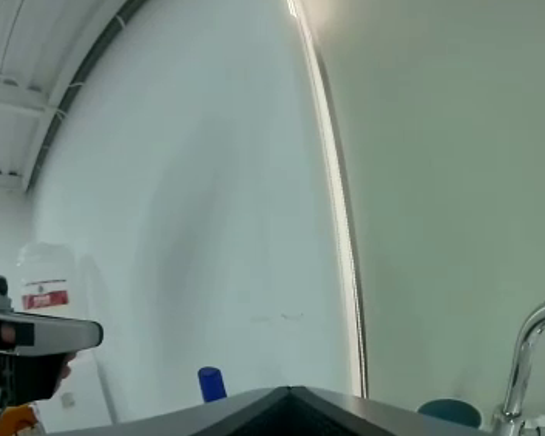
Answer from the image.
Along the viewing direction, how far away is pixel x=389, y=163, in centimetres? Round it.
Roughly 45cm.
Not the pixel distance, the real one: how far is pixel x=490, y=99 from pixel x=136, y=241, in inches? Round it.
Approximately 37in.
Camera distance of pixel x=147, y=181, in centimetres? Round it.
65cm from the camera.
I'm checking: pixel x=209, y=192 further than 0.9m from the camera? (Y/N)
N
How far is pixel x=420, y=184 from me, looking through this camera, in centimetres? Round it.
Approximately 41cm.
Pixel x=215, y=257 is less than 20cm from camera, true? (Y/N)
N
